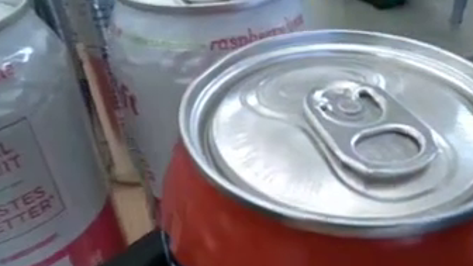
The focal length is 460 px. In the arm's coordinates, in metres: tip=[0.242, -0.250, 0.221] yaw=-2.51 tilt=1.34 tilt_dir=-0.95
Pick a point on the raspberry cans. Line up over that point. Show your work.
Raspberry cans: pixel (202, 42)
Going straight down, the gripper lands at: (327, 250)
Error right in the picture ≈ -0.033 m
Error up in the picture ≈ 0.043 m
Picture right, in the arm's axes = (cos(yaw), sin(yaw)) = (cos(-2.51), sin(-2.51)) = (-0.807, -0.590)
Picture up, in the arm's axes = (-sin(yaw), cos(yaw)) = (0.590, -0.807)
Move = error right × picture right + error up × picture up = -0.033 × (-0.807, -0.590) + 0.043 × (0.590, -0.807) = (0.052, -0.015) m
Goal = tip + move = (0.242, -0.250) + (0.052, -0.015) = (0.294, -0.265) m
Length of the move = √(0.052² + (-0.015)²) = 0.054 m
Lined up already (within 0.02 m)? 0.054 ≥ 0.02, so no
